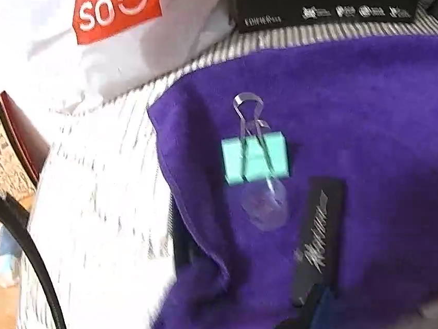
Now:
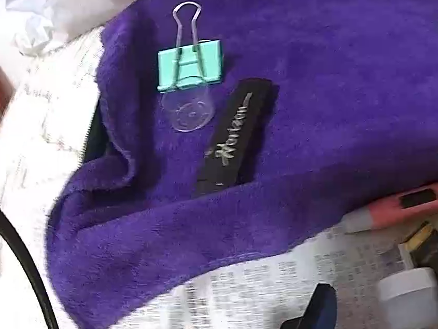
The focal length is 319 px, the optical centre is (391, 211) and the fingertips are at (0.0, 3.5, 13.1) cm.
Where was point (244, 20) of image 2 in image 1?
[297, 101]
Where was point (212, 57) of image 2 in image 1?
[279, 152]
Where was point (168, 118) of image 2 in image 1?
[245, 213]
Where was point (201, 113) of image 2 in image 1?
[278, 211]
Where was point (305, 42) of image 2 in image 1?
[362, 130]
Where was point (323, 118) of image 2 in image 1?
[393, 216]
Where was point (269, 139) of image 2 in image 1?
[350, 241]
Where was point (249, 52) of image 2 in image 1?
[310, 141]
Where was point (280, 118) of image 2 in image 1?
[355, 219]
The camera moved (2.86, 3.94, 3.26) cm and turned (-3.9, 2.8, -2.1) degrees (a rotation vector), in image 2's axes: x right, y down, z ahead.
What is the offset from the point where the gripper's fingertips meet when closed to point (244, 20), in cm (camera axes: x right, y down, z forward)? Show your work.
Same point in image 1: (297, 101)
Lens distortion: too large to triangulate
Depth ≈ 19.2 cm
Right of the camera ≈ -11.2 cm
Down from the camera ≈ -14.6 cm
From the fingertips = (right, down, depth) − fingertips = (-11.2, -14.6, 19.2) − (0.0, 3.5, 13.1) = (-11.2, -18.1, 6.1) cm
Between the fingers? no
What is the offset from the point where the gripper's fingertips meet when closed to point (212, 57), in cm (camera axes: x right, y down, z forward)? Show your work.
Same point in image 1: (279, 152)
Lens distortion: too large to triangulate
Depth ≈ 15.3 cm
Right of the camera ≈ -10.7 cm
Down from the camera ≈ -9.3 cm
From the fingertips = (right, down, depth) − fingertips = (-10.7, -9.3, 15.3) − (0.0, 3.5, 13.1) = (-10.7, -12.8, 2.2) cm
Between the fingers? no
